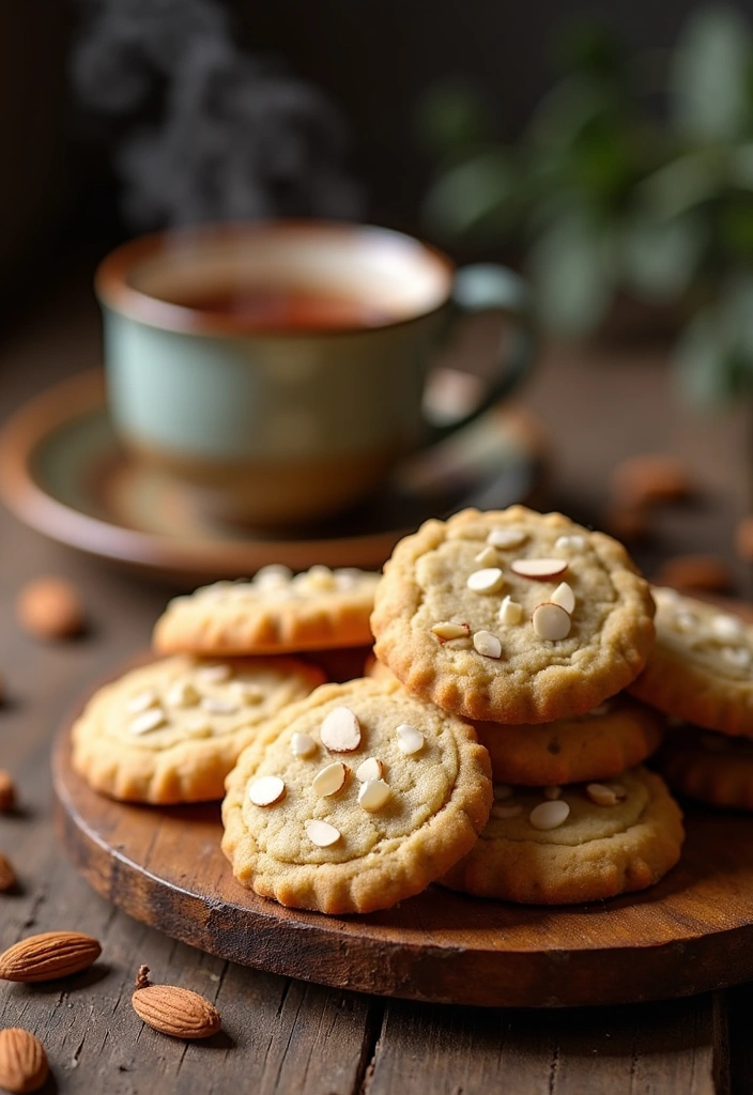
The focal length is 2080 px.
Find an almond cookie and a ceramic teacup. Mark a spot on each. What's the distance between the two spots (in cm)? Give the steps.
Almond cookie: at (511, 616), depth ≈ 45.7 cm
Ceramic teacup: at (286, 356), depth ≈ 60.5 cm
Gap in the image plane ≈ 9.0 cm
Depth gap = 60.5 − 45.7 = 14.8 cm
Distance = √(gap in the image plane² + depth gap²) = √(9.0² + 14.8²) = 17.3 cm
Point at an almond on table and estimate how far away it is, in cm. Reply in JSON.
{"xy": [174, 1008], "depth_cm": 43.5}
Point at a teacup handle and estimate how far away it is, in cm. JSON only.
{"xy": [517, 342], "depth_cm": 66.8}
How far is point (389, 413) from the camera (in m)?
0.626
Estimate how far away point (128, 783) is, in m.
0.471
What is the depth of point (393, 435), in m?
0.629
